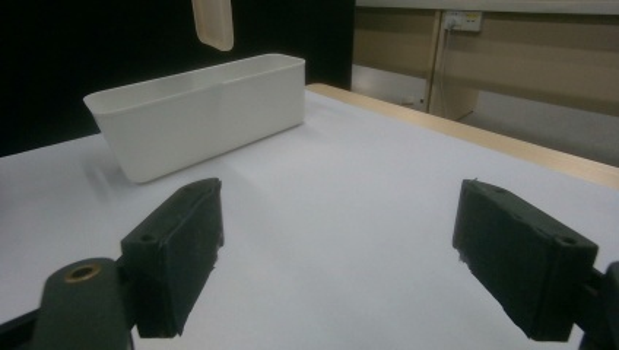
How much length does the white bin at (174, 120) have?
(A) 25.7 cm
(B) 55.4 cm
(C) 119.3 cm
A

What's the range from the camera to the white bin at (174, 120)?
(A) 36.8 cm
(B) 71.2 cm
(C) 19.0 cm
A

